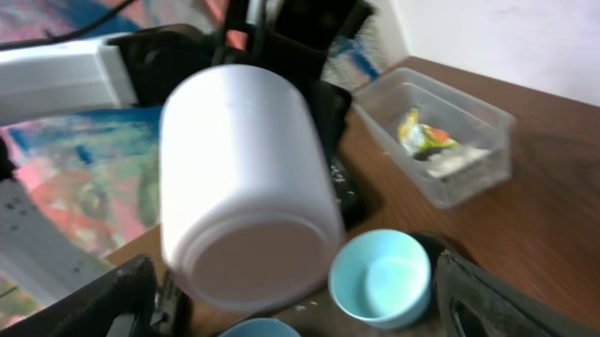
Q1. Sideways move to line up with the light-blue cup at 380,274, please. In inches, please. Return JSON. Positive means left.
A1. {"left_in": -4.2}

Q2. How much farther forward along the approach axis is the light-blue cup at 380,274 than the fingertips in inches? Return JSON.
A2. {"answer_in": 9.2}

